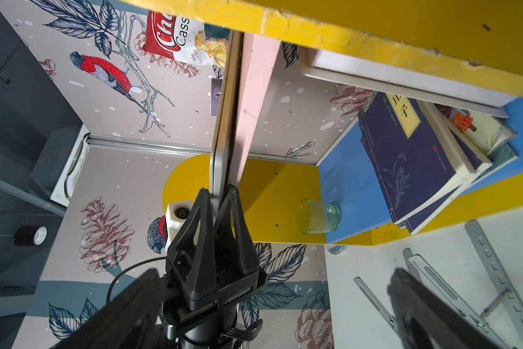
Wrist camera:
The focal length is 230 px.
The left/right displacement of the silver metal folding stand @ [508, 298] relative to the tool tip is 33 centimeters right.
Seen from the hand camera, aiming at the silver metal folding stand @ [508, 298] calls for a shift down.
